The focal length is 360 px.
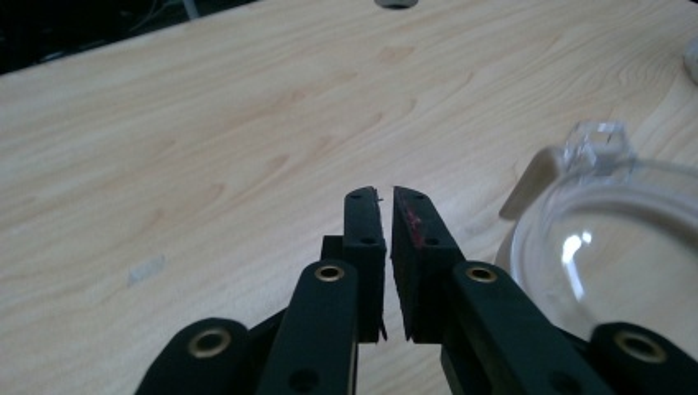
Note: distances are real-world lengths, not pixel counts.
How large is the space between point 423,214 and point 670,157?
0.857 feet

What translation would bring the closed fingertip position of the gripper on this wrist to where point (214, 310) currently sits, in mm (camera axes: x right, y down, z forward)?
(-84, 55, 84)

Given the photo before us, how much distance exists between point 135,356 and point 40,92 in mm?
274

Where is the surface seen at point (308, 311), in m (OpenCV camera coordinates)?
(-0.007, 0.020, 0.062)

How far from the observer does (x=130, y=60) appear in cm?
34.2

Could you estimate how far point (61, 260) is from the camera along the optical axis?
0.218m

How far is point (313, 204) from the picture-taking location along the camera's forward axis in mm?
237

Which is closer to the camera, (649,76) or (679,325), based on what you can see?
(679,325)

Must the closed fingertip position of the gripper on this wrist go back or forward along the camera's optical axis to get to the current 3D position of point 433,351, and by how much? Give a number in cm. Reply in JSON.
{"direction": "forward", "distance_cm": 6.8}

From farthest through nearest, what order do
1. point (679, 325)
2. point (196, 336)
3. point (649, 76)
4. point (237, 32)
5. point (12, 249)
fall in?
point (237, 32), point (649, 76), point (12, 249), point (679, 325), point (196, 336)

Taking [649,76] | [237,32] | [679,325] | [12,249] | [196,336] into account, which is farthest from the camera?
[237,32]

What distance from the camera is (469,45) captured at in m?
0.340

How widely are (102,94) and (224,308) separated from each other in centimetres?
24.2

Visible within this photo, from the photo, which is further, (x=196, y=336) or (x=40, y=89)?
(x=40, y=89)

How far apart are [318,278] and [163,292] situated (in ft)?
0.562

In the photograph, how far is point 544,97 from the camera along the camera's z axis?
29.2 cm

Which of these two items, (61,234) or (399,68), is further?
(399,68)

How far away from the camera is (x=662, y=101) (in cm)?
28.5

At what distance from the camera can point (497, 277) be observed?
0.072m

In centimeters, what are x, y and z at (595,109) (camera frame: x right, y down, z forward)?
(19.6, -7.1, 28.2)

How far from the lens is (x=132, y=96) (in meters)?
0.309

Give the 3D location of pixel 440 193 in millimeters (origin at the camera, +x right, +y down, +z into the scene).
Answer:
(61, -3, 239)

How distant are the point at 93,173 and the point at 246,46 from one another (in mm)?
181

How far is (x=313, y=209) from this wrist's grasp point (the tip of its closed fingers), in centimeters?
12.5

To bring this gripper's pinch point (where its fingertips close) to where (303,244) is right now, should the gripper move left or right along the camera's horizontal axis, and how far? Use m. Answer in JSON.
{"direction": "left", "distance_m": 0.038}

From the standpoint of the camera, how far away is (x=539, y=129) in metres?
0.271

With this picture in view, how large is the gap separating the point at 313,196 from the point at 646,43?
34.8 centimetres
